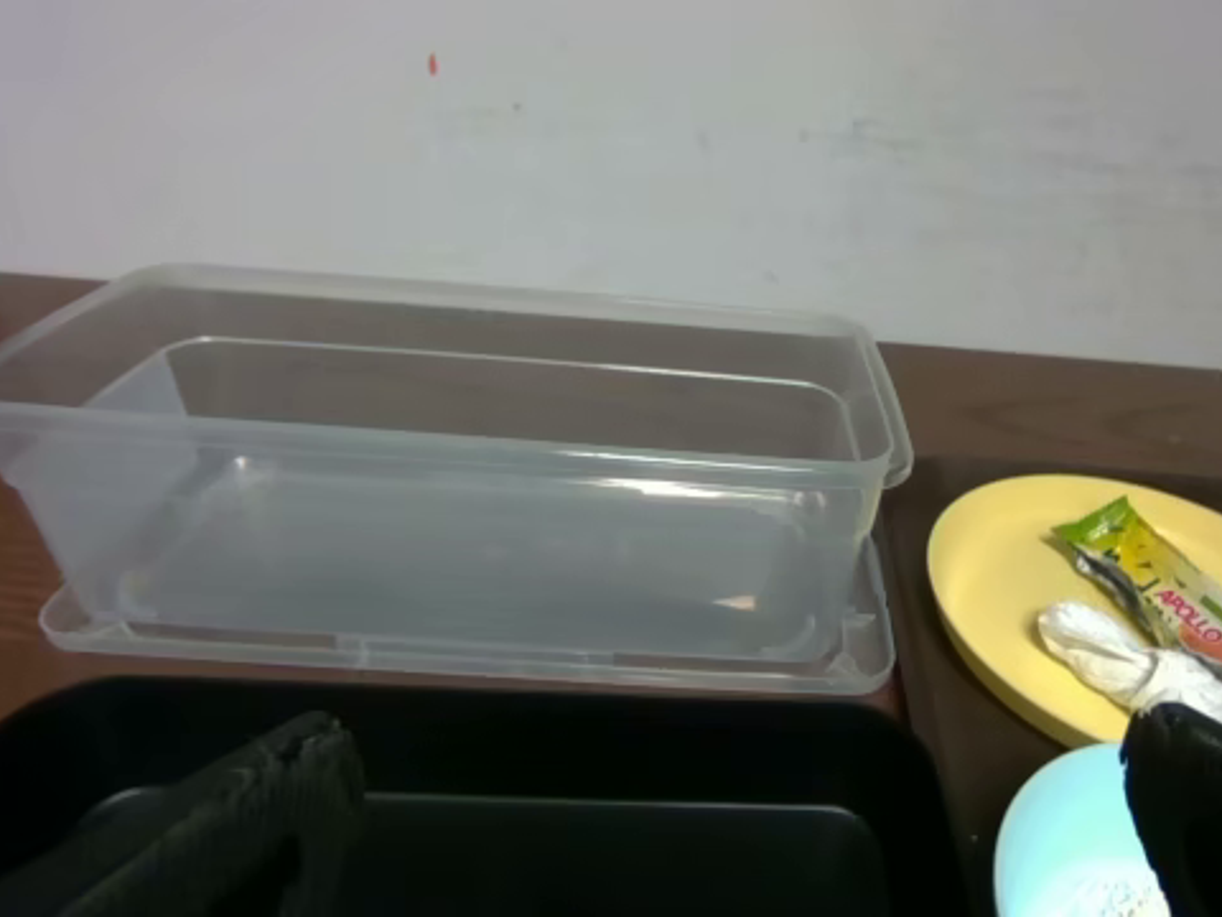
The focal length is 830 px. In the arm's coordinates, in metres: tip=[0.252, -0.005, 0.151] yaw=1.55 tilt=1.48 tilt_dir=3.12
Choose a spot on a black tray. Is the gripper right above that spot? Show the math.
Black tray: pixel (568, 803)
Where the gripper would land: below the image
Offset right in the image ~ -0.038 m
Offset up in the image ~ 0.105 m
Image right, in the arm's axes = (cos(yaw), sin(yaw)) = (cos(1.55), sin(1.55)) = (0.021, 1.000)
Image up, in the arm's axes = (-sin(yaw), cos(yaw)) = (-1.000, 0.021)
Move = offset right * image right + offset up * image up = -0.038 * (0.021, 1.000) + 0.105 * (-1.000, 0.021) = (-0.106, -0.036) m
New position = tip + move = (0.252, -0.005) + (-0.106, -0.036) = (0.146, -0.041) m
Distance to move = sqrt((-0.106)**2 + (-0.036)**2) = 0.112 m
Lined up (within 0.02 m)? 0.112 >= 0.02, so no
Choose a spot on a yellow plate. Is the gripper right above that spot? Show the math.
Yellow plate: pixel (999, 571)
Where the gripper would land: below the image
Offset right in the image ~ 0.136 m
Offset up in the image ~ 0.235 m
Image right, in the arm's axes = (cos(yaw), sin(yaw)) = (cos(1.55), sin(1.55)) = (0.021, 1.000)
Image up, in the arm's axes = (-sin(yaw), cos(yaw)) = (-1.000, 0.021)
Move = offset right * image right + offset up * image up = 0.136 * (0.021, 1.000) + 0.235 * (-1.000, 0.021) = (-0.232, 0.141) m
New position = tip + move = (0.252, -0.005) + (-0.232, 0.141) = (0.020, 0.136) m
Distance to move = sqrt((-0.232)**2 + 0.141**2) = 0.271 m
Lined up (within 0.02 m)? 0.271 >= 0.02, so no
